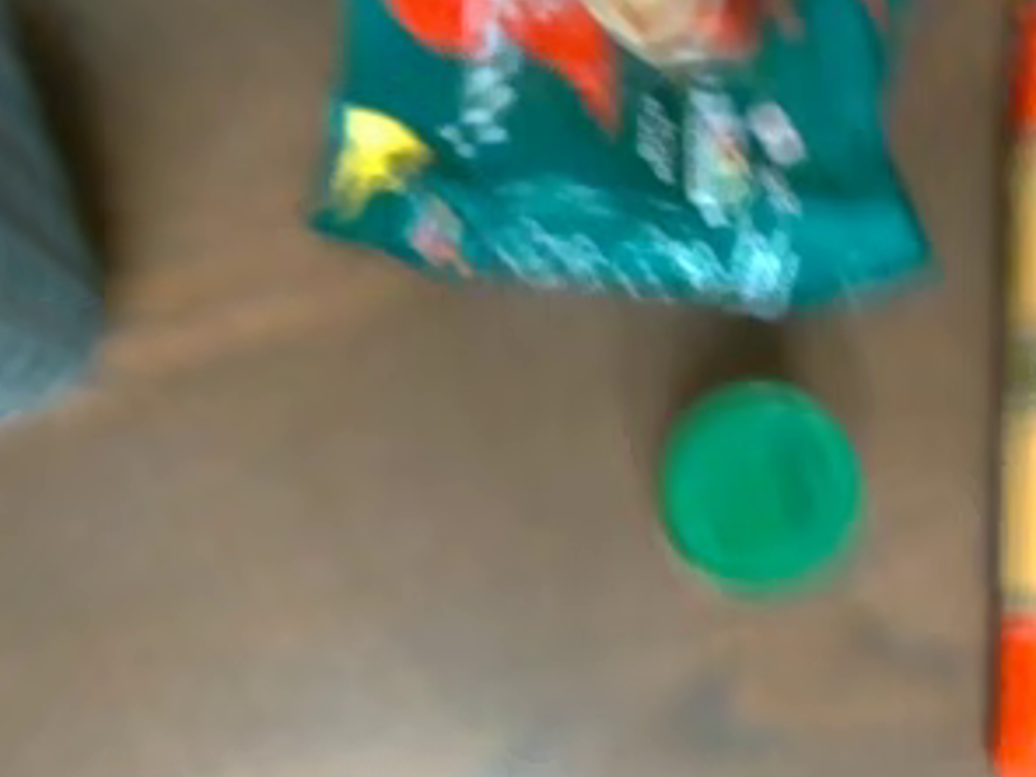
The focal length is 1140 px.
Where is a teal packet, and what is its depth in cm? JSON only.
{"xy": [628, 5], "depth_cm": 40.3}
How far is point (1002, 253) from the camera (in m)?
0.455
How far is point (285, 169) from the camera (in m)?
0.474
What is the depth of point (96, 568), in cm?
46.0
